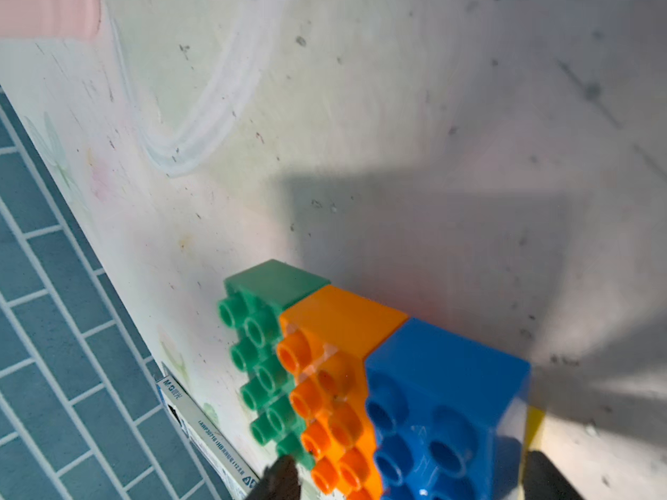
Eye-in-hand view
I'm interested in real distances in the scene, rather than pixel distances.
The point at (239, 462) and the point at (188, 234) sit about 0.27 meters from each other.
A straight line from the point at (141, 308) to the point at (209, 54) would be 0.41 meters long.
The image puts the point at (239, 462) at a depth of 0.41 meters.
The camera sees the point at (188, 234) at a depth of 0.26 meters.
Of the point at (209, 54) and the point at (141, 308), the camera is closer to the point at (209, 54).
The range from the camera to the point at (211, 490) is 0.62 meters.
